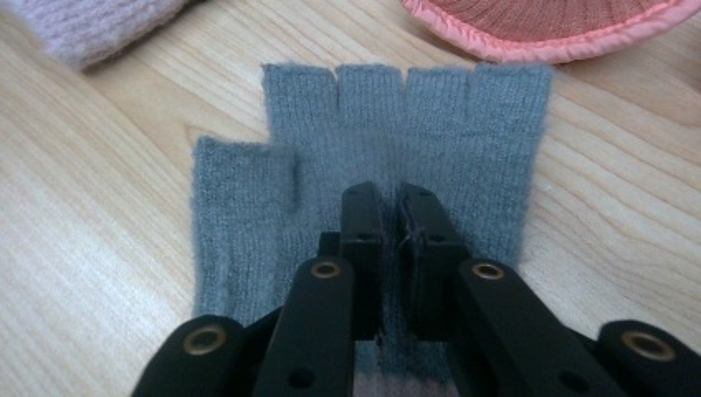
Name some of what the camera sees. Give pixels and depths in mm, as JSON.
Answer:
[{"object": "grey glove", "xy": [463, 116], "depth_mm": 112}]

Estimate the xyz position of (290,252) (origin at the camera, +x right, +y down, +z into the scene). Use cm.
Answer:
(-1.6, 1.5, 9.7)

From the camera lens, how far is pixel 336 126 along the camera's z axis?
0.113 m

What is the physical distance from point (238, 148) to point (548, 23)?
113mm

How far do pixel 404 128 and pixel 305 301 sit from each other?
0.227ft

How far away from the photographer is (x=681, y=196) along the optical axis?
12.4 cm

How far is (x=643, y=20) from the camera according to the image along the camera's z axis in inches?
4.50

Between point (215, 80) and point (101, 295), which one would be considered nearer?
point (101, 295)

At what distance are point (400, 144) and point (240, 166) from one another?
0.048 metres

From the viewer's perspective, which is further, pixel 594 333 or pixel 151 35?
pixel 151 35

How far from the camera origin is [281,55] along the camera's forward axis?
14.4 centimetres

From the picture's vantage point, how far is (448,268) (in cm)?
7.5

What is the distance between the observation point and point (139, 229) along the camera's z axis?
4.65 inches

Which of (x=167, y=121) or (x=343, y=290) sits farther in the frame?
(x=167, y=121)

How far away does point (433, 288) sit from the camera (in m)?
0.076

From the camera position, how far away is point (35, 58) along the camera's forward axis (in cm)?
14.2

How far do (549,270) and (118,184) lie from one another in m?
0.147

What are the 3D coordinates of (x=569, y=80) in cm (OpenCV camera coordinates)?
(8.6, -4.6, 13.9)
